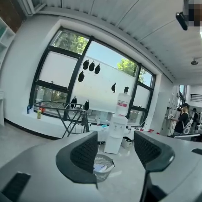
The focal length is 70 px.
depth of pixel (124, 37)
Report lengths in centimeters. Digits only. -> 130.2
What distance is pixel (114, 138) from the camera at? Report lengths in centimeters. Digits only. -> 128.1
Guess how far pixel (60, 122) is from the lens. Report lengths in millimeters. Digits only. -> 1437
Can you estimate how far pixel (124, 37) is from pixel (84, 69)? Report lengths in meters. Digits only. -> 1.293
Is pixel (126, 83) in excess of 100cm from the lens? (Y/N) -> Y
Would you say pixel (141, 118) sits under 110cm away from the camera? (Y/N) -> N
